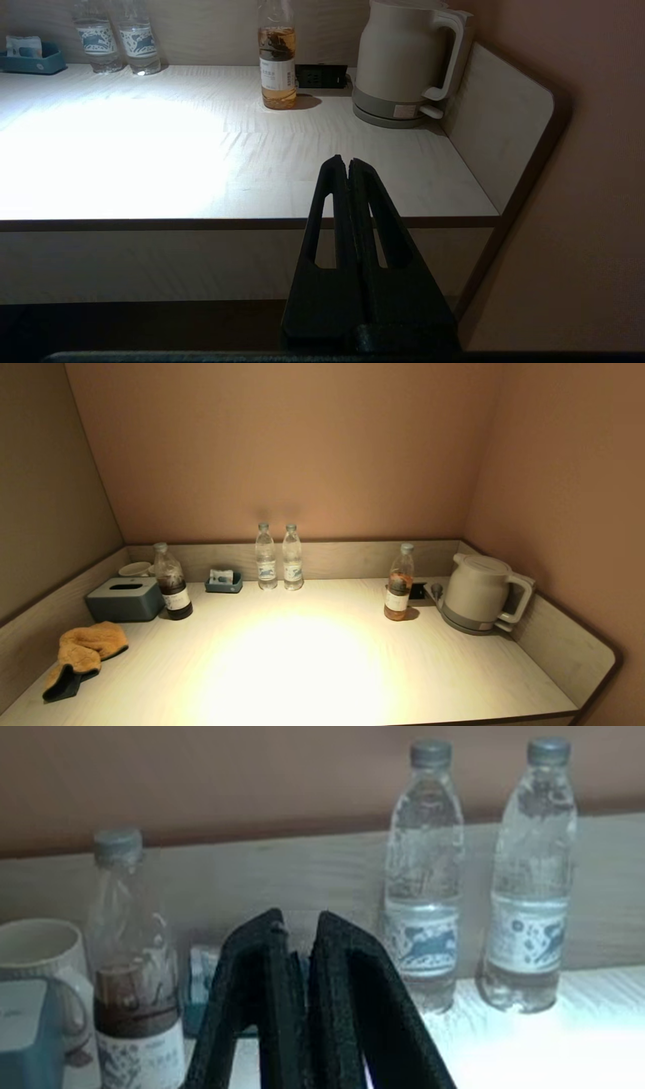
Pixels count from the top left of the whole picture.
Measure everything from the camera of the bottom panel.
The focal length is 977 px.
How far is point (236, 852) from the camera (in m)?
0.828
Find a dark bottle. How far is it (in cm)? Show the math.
Position in the image: (138, 999)
Opposite edges: (92, 989), (179, 981)
Size in pixels = √((179 − 92)² + (989 − 981)²) = 87 px
Real size ≈ 5.9 cm
Distance from the camera = focal length × real size / size in pixels = 977 × 5.9 / 87 = 66.3 cm
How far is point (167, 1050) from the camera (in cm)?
68.6
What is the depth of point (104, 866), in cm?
62.6
